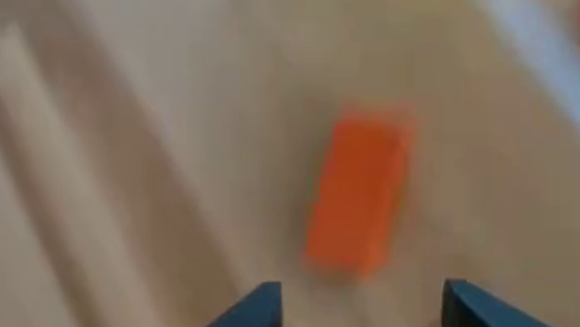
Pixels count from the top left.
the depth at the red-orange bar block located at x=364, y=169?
210 mm
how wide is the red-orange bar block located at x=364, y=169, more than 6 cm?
No
